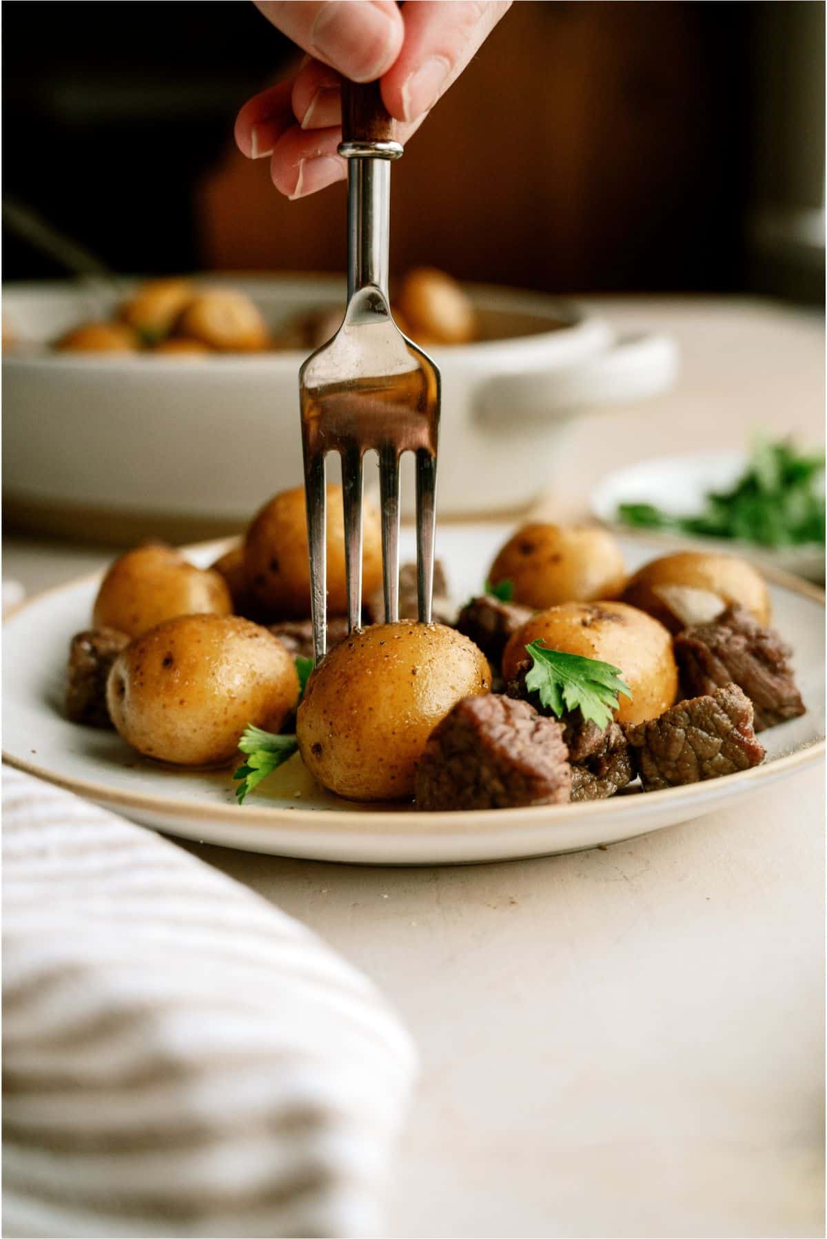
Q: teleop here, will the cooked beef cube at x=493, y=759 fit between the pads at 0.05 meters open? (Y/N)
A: Y
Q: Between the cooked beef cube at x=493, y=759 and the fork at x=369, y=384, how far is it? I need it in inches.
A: 3.3
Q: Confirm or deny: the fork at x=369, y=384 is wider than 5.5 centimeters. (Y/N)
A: N
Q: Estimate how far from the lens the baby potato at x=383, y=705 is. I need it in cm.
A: 36.3
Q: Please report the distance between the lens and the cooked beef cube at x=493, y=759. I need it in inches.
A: 13.4
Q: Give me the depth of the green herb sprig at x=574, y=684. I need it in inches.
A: 14.5
